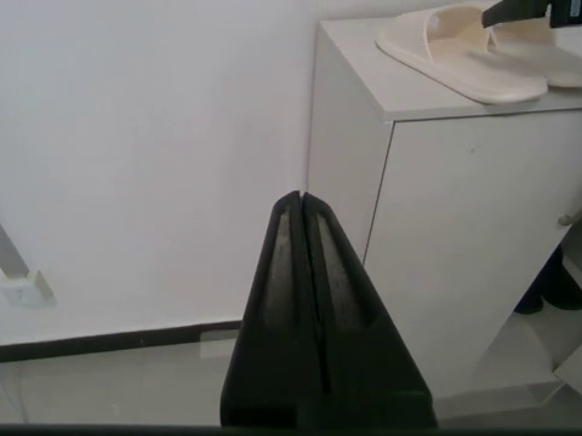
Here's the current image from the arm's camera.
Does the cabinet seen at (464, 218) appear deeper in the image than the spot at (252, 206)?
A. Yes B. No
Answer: B.
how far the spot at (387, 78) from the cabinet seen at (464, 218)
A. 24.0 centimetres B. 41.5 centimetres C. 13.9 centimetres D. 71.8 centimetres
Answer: C.
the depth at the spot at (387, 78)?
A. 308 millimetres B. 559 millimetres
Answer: A.
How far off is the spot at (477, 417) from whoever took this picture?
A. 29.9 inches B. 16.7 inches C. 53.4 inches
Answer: A.
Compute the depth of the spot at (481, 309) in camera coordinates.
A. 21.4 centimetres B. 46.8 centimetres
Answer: B.
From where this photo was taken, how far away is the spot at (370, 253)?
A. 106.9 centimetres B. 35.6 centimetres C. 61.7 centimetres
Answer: B.
